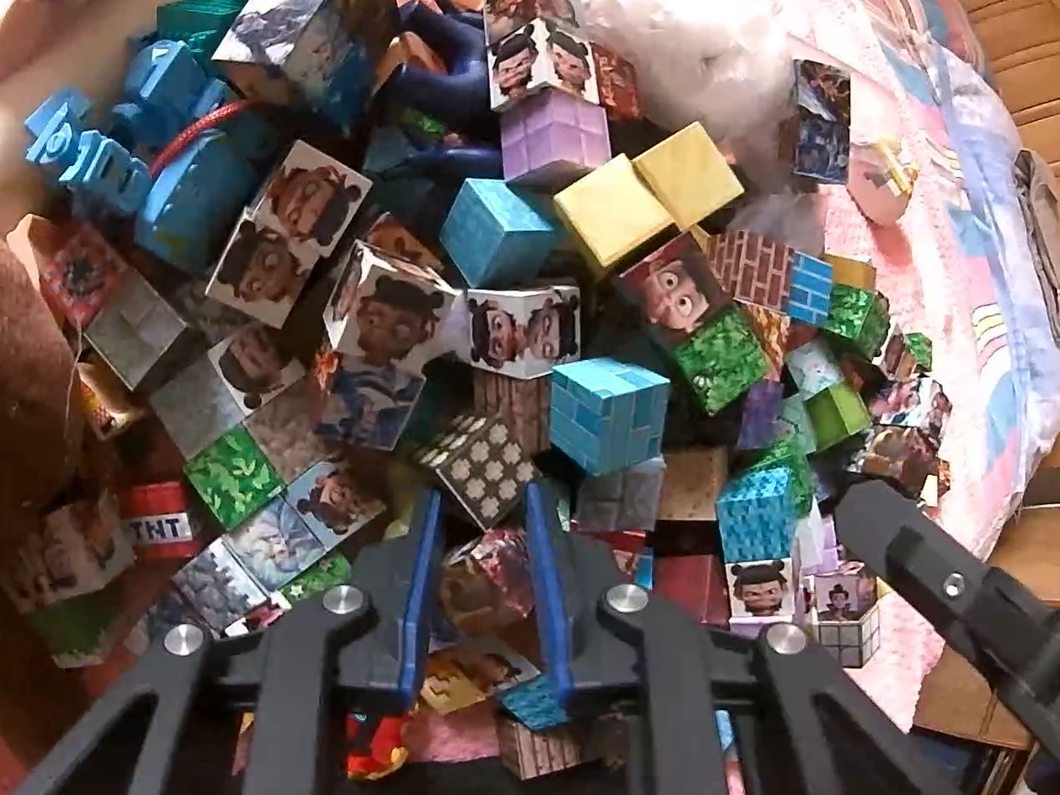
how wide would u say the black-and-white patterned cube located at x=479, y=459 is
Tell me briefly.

The breadth of the black-and-white patterned cube located at x=479, y=459 is about 2.4 cm.

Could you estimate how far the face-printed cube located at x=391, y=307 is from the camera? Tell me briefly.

The camera is separated from the face-printed cube located at x=391, y=307 by 10.4 cm.

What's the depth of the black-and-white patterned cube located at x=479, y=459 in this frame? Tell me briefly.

The camera sees the black-and-white patterned cube located at x=479, y=459 at a depth of 11.8 cm.

